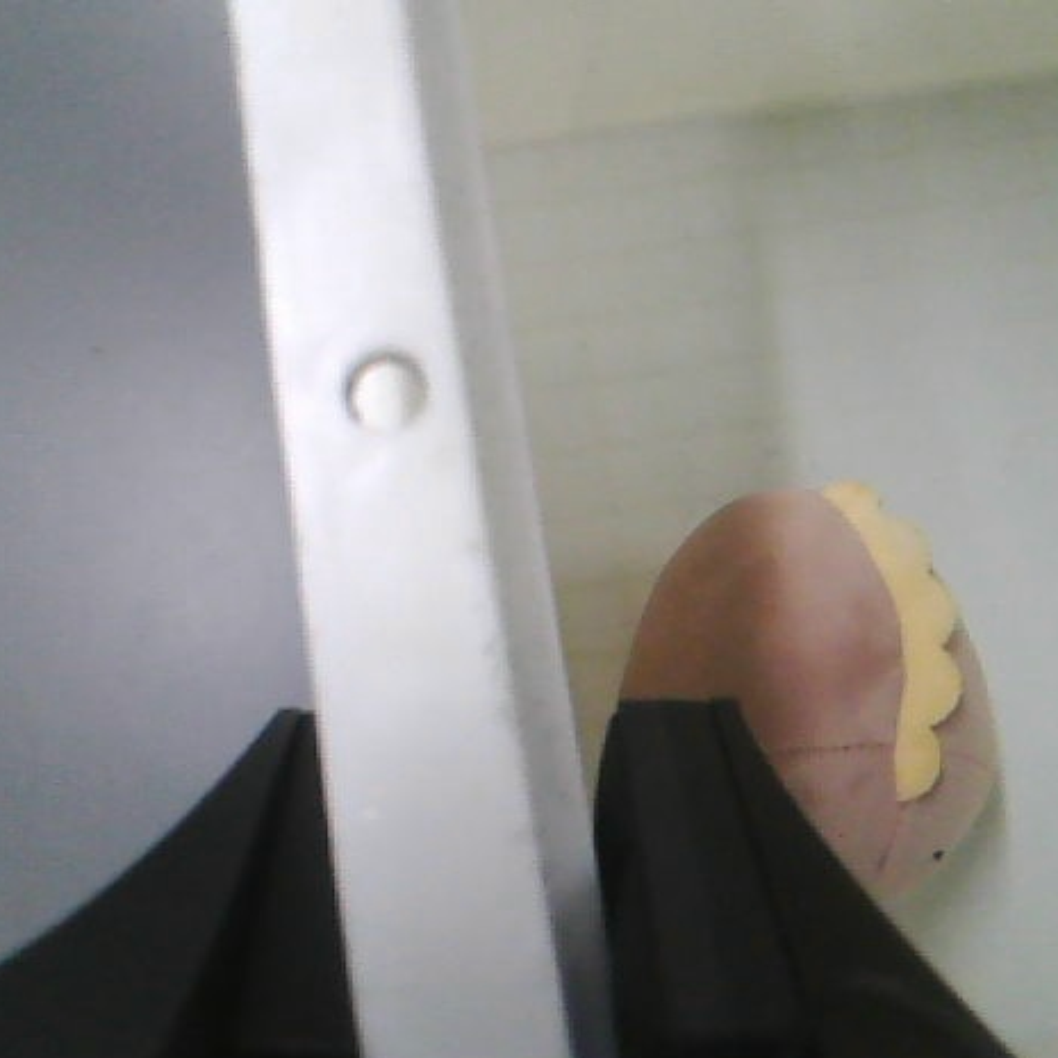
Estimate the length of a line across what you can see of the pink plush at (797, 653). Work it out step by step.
True span ≈ 8.1 cm
Endpoints: (673, 555), (983, 802)
Apparent span = √((983 − 673)² + (802 − 555)²) = 396 px
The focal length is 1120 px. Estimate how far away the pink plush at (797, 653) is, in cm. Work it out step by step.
Depth = focal length × true span ÷ apparent span = 1120 × 8.1 ÷ 396 = 22.9 cm
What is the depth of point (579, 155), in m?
0.316
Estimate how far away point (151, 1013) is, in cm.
6.5
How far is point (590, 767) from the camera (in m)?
0.262
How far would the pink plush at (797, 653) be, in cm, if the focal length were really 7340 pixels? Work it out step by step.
Depth = focal length × true span ÷ apparent span = 7340 × 8.1 ÷ 396 = 150.1 cm
